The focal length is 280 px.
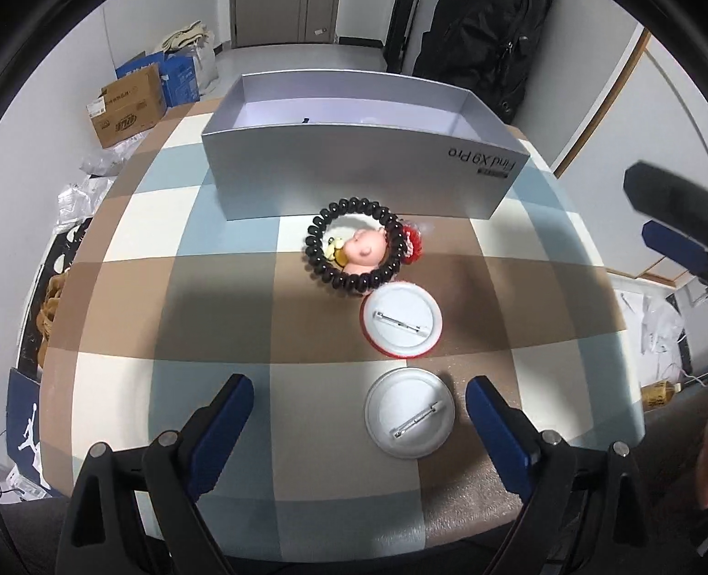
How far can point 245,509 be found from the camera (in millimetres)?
87

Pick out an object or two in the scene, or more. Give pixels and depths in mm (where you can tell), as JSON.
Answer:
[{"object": "red trinket", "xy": [414, 242], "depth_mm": 144}, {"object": "black bead bracelet", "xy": [313, 249]}, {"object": "white badge", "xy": [410, 420], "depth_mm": 115}, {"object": "red-rimmed badge", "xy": [401, 320], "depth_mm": 139}, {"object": "open grey box", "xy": [359, 176], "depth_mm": 146}]

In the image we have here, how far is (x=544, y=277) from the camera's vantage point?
168mm

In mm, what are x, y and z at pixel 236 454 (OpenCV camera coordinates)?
(-52, 72, 100)

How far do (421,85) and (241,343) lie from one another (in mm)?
221

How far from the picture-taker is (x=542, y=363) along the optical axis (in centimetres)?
13.6

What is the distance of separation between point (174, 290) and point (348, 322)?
0.10m

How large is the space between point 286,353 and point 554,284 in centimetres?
18.4

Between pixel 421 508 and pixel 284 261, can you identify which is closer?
pixel 421 508

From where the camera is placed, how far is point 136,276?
13.4cm

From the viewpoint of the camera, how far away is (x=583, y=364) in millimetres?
138

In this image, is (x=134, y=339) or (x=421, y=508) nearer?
(x=421, y=508)

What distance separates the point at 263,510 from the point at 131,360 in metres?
0.10

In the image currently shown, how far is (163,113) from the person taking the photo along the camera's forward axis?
0.72 metres

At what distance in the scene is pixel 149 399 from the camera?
104 millimetres

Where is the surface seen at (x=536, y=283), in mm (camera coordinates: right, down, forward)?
(125, -4, 165)

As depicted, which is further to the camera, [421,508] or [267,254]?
[267,254]

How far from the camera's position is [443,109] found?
19.6 centimetres
